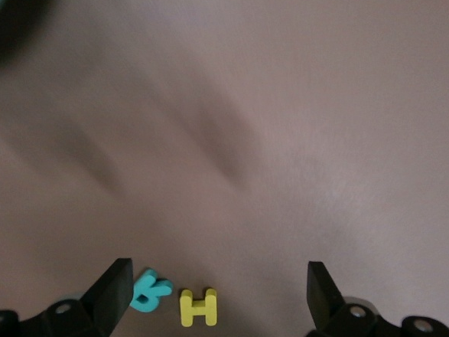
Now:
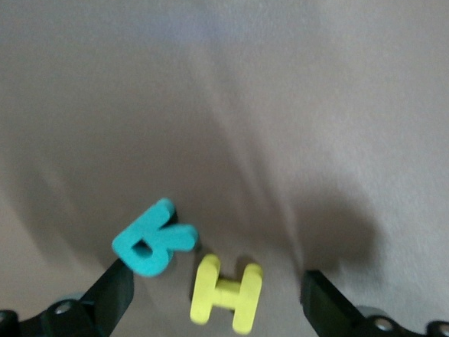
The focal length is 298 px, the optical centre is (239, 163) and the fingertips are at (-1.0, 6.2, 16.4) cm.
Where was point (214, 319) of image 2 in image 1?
[195, 323]
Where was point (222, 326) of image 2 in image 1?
[201, 325]
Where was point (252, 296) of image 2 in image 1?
[212, 306]
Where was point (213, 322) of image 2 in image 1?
[195, 324]
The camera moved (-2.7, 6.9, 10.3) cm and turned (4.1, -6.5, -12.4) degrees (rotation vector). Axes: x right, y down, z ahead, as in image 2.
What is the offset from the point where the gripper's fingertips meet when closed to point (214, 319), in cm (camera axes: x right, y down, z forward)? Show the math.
In image 1: (195, 323)
Lens distortion: small, but the shift is too small to rely on once the turn is undone
Depth ≈ 14.5 cm
Right of the camera = (x - centre x) · depth / focal length = (214 - 239) · 14.5 / 298 = -1.2 cm
Down from the camera = (y - centre y) · depth / focal length = (319 - 163) · 14.5 / 298 = 7.6 cm
From the fingertips = (right, down, depth) - fingertips = (-1.2, 7.6, 14.5) - (-1.0, 6.2, 16.4) = (-0.2, 1.4, -1.9) cm
Would the fingertips close on that exact spot? maybe
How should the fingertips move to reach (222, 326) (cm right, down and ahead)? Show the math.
In image 1: (201, 325)
Lens distortion: small
Corrected for the turn = (201, 325) rotated by (-4.1, 6.5, 12.4) degrees = (197, 342)
Disparity in x = 197 - 222 = -25 px
Pixels from centre = 197 - 239 = -42 px
Depth = (focal length · move right - pixels from centre · move ahead) / disparity = (298 · (-2.7) - (-42) · 10.3) / (-25) = (-804.6 - (-432.6)) / (-25) = -372 / (-25) = 14.9 cm
Right of the camera = (x - centre x) · depth / focal length = (222 - 239) · 14.9 / 298 = -0.9 cm
Down from the camera = (y - centre y) · depth / focal length = (326 - 163) · 14.9 / 298 = 8.2 cm
From the fingertips = (right, down, depth) - fingertips = (-0.9, 8.2, 14.9) - (-1.0, 6.2, 16.4) = (0.1, 2.0, -1.5) cm
Would the fingertips close on that exact spot? no
